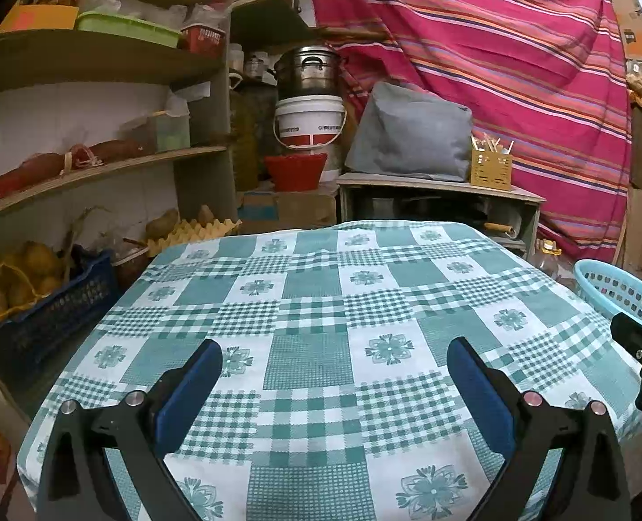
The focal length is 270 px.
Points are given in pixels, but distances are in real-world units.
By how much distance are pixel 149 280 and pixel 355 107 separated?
1.179 m

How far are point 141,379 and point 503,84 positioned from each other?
5.068 ft

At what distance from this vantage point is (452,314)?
0.295 meters

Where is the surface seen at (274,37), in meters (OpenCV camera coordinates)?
(-0.238, -1.085, 0.997)

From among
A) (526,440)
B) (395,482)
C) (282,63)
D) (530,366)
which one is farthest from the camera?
(282,63)

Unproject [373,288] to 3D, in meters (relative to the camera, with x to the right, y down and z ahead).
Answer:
(0.071, 0.038, 0.367)

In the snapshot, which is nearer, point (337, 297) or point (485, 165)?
point (337, 297)

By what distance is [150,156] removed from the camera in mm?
520

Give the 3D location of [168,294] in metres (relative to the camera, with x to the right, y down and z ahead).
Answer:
(-0.238, 0.051, 0.378)

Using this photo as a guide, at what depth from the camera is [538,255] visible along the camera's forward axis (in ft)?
3.291

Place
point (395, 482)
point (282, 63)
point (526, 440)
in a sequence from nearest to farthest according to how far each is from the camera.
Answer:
1. point (526, 440)
2. point (395, 482)
3. point (282, 63)

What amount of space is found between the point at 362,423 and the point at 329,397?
3.7 centimetres

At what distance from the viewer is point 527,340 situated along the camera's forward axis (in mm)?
230

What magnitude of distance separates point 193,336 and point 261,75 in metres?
1.247

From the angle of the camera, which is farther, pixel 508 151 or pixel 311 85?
pixel 311 85

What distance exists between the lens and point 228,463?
0.147 meters

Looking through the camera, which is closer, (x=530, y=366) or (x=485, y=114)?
(x=530, y=366)

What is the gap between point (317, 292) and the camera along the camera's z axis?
14.52 inches

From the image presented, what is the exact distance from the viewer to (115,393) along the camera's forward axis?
0.192 metres

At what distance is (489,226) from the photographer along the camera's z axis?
0.808m

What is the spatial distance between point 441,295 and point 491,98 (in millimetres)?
1151

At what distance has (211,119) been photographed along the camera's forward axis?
78.8 centimetres

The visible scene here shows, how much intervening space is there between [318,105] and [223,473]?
1134mm
